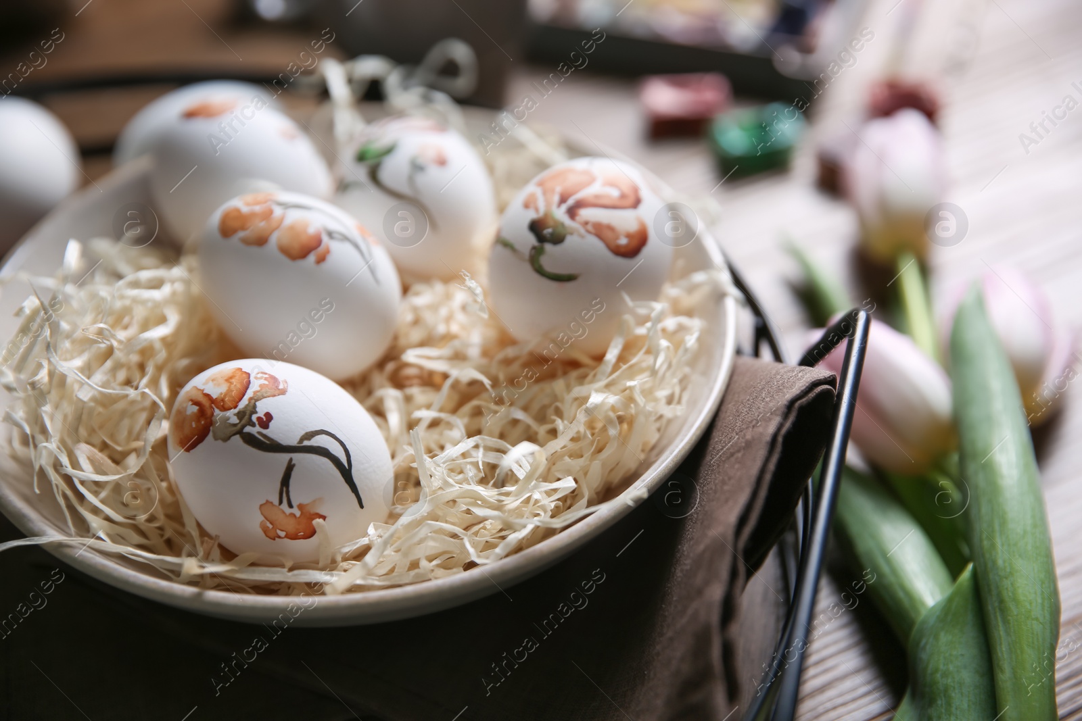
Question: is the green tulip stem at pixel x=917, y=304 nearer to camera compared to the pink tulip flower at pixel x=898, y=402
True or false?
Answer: False

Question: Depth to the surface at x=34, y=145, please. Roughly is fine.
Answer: Seen from the camera, the surface at x=34, y=145 lies at a depth of 12 in.

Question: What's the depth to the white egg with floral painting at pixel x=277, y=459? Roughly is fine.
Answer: Seen from the camera, the white egg with floral painting at pixel x=277, y=459 lies at a depth of 8 in.

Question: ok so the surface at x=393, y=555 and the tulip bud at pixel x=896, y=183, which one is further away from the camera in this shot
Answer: Of the surface at x=393, y=555 and the tulip bud at pixel x=896, y=183, the one sitting further away is the tulip bud at pixel x=896, y=183.

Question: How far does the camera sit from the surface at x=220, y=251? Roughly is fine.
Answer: The surface at x=220, y=251 is at a depth of 9 in.

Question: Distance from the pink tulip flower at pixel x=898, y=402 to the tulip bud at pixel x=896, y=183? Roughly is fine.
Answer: Measured point to point, the tulip bud at pixel x=896, y=183 and the pink tulip flower at pixel x=898, y=402 are 3 in apart.

